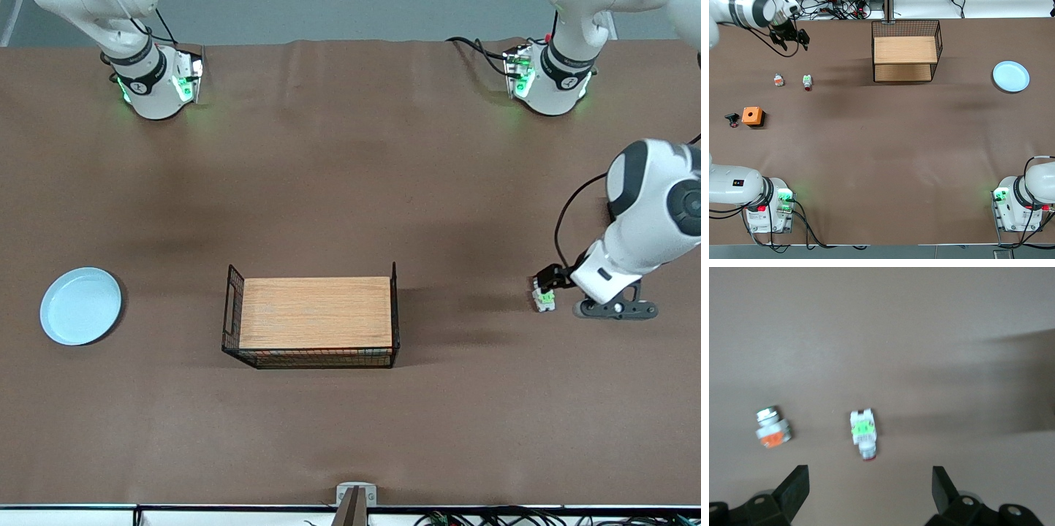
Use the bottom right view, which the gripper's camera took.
Is the similar orange-patched block at pixel x=772, y=429 less than 11 centimetres away from the gripper tips or not?
A) No
B) Yes
A
